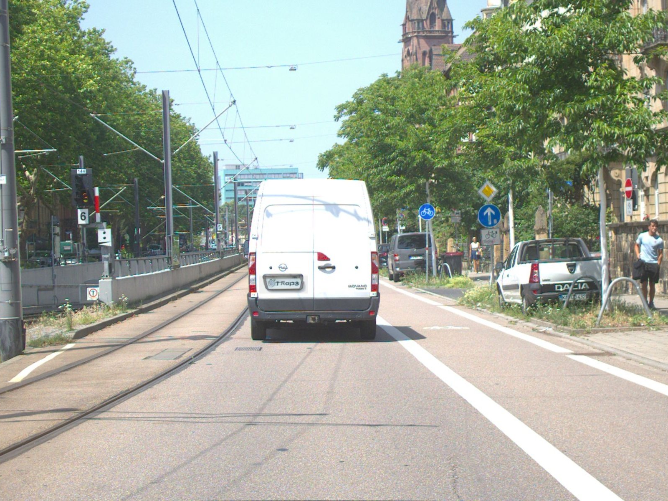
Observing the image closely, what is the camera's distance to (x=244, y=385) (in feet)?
50.7

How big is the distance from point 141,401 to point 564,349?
29.8ft

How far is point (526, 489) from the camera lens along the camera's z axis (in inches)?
348

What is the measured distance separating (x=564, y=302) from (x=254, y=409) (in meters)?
14.1

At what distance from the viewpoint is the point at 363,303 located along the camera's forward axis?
21299 millimetres

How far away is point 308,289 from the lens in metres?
21.4

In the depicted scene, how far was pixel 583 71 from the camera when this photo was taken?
980 inches

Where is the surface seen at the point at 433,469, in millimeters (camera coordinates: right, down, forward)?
(672, 1470, 9662)

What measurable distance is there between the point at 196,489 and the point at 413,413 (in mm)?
4256

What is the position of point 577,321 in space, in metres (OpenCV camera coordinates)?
(4.09, 1.19, 24.09)

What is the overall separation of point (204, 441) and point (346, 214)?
10590 mm

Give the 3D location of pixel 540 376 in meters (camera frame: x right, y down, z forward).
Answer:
(2.39, 1.45, 16.55)

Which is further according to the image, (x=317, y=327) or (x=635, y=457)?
(x=317, y=327)

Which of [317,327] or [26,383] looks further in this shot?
[317,327]

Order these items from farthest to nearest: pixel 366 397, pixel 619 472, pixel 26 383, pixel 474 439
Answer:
pixel 26 383 → pixel 366 397 → pixel 474 439 → pixel 619 472

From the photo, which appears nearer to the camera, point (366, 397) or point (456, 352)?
point (366, 397)

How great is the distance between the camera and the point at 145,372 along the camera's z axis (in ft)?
56.4

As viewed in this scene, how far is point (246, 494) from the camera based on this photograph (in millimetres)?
8613

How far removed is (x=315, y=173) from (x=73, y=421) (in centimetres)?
881

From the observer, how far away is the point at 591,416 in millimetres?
12634

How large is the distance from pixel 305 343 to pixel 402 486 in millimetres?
13270

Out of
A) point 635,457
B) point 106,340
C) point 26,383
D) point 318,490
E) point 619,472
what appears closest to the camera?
point 318,490

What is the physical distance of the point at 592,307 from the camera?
87.1ft
